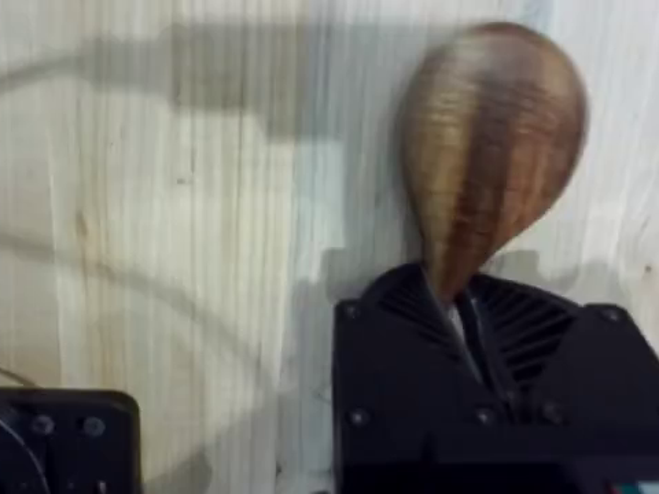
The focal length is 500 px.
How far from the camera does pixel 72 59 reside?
178mm

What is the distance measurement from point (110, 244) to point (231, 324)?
0.184 feet

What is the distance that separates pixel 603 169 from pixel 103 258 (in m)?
0.202

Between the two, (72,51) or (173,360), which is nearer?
(72,51)

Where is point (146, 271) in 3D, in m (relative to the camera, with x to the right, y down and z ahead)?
(-0.072, 0.009, 0.196)

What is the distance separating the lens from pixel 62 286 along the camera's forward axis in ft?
0.637

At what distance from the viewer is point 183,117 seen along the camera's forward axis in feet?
0.607

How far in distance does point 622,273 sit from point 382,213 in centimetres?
10.8

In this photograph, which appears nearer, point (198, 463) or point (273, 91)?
point (273, 91)

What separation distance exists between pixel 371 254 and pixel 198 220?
70mm

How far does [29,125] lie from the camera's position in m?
0.181

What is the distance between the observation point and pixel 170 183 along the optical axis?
0.190m

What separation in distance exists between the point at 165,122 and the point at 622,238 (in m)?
0.190

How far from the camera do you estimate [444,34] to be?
7.34 inches

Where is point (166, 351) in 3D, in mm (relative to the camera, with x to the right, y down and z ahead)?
(-66, 43, 203)

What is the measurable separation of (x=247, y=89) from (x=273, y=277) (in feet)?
0.238

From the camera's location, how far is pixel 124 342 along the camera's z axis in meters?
0.201

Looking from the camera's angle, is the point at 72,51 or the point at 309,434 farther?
the point at 309,434

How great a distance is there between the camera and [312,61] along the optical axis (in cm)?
18.5

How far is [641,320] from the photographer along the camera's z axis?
0.219 meters

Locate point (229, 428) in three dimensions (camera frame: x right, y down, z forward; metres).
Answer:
(-0.043, 0.078, 0.213)
